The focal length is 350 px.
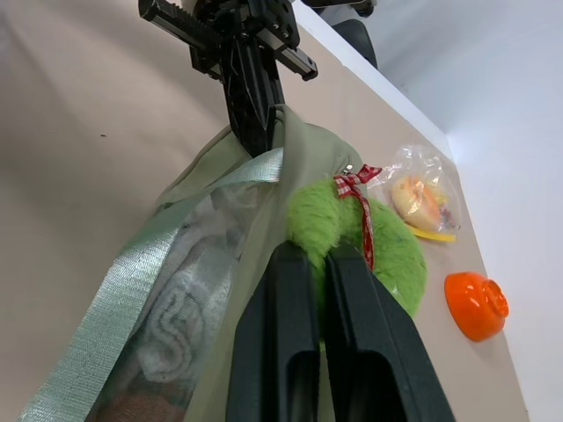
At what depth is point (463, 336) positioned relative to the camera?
472 mm

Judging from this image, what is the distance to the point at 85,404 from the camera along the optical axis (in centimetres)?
12.9

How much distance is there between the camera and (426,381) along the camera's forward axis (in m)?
0.058

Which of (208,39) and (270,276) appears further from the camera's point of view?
(208,39)

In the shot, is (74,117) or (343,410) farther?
(74,117)

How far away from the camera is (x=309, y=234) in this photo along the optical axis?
89 millimetres

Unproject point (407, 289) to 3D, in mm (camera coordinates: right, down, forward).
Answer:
(39, 24, 105)

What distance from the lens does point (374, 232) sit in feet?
0.357

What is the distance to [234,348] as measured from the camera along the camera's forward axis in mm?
63

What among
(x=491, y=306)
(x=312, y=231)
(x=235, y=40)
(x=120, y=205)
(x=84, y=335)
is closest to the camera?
(x=312, y=231)

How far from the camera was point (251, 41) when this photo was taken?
0.628ft

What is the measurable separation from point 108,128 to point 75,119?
2.4 centimetres

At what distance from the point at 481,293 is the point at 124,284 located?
495 millimetres

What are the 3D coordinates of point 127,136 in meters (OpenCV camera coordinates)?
(-0.124, -0.061, 0.285)

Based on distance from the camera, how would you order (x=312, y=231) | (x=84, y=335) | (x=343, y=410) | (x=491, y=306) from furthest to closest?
(x=491, y=306) > (x=84, y=335) > (x=312, y=231) > (x=343, y=410)

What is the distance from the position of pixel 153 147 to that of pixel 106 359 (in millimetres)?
199

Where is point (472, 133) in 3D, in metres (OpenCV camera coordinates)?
(0.453, -0.182, 0.807)

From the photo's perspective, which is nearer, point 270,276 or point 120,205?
point 270,276

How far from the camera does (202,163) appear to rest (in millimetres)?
213

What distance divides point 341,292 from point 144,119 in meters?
0.284

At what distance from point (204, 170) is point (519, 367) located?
577mm

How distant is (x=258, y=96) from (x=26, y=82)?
0.191m

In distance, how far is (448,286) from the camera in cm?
50.8
